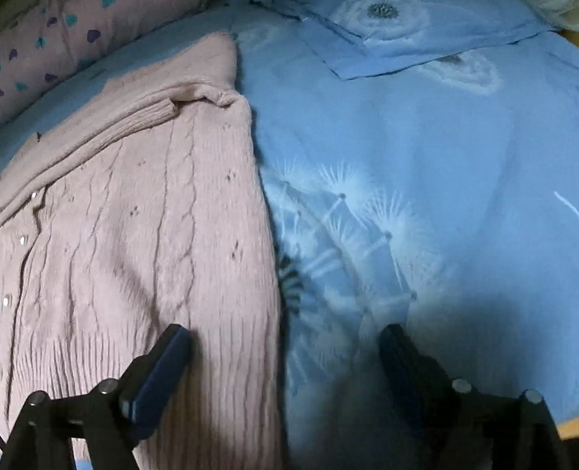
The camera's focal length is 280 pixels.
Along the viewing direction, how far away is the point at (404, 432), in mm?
Approximately 87 millimeters.

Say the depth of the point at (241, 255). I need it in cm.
About 13.5 centimeters.

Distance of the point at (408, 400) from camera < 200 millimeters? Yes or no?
Yes.

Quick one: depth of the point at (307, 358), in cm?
It's 11.0 centimeters away.

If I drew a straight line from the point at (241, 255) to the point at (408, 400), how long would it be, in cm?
About 9.8 centimeters apart.

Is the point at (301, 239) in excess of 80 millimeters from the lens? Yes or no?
Yes.

